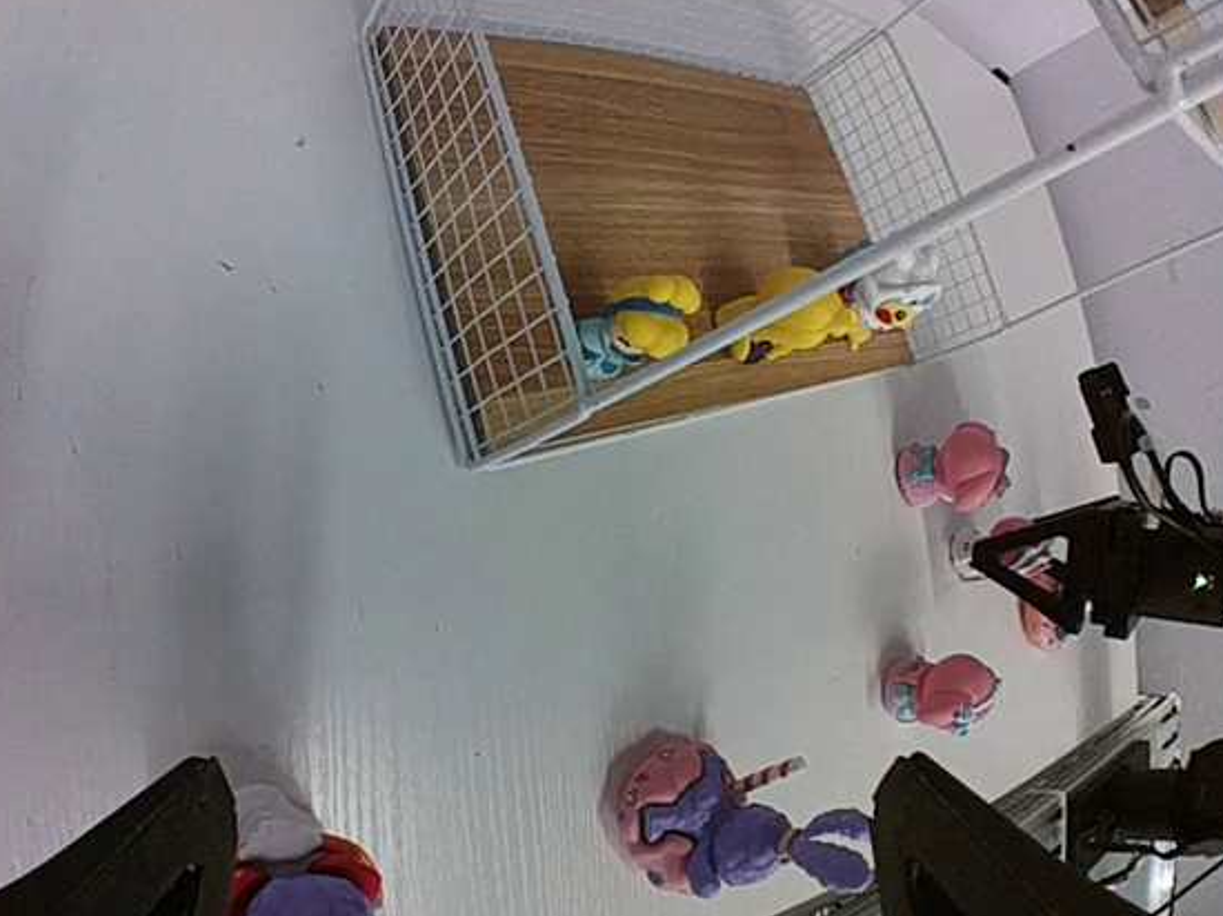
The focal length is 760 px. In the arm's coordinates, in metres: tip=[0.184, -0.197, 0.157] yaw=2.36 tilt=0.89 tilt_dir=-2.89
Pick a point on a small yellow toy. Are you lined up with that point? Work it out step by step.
Small yellow toy: pixel (639, 325)
Where the gripper would land if it went straight down: (292, 706)
Error right in the image: about 0.094 m
Error up in the image: about 0.128 m
Image right, in the arm's axes = (cos(yaw), sin(yaw)) = (cos(2.36), sin(2.36)) = (-0.710, 0.704)
Image up, in the arm's axes = (-sin(yaw), cos(yaw)) = (-0.704, -0.710)
Move = error right * image right + error up * image up = 0.094 * (-0.710, 0.704) + 0.128 * (-0.704, -0.710) = (-0.157, -0.025) m
New position = tip + move = (0.184, -0.197) + (-0.157, -0.025) = (0.027, -0.222) m
Length of the move = sqrt((-0.157)^2 + (-0.025)^2) = 0.159 m
Lined up (within 0.02 m)? 0.159 >= 0.02, so no
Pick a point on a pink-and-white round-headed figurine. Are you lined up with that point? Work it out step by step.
Pink-and-white round-headed figurine: pixel (966, 470)
Where the gripper would land if it went straight down: (292, 706)
Error right in the image: about 0.326 m
Error up in the image: about 0.106 m
Image right, in the arm's axes = (cos(yaw), sin(yaw)) = (cos(2.36), sin(2.36)) = (-0.710, 0.704)
Image up, in the arm's axes = (-sin(yaw), cos(yaw)) = (-0.704, -0.710)
Move = error right * image right + error up * image up = 0.326 * (-0.710, 0.704) + 0.106 * (-0.704, -0.710) = (-0.306, 0.154) m
New position = tip + move = (0.184, -0.197) + (-0.306, 0.154) = (-0.122, -0.043) m
Length of the move = sqrt((-0.306)^2 + 0.154^2) = 0.343 m
Lined up (within 0.02 m)? 0.343 >= 0.02, so no
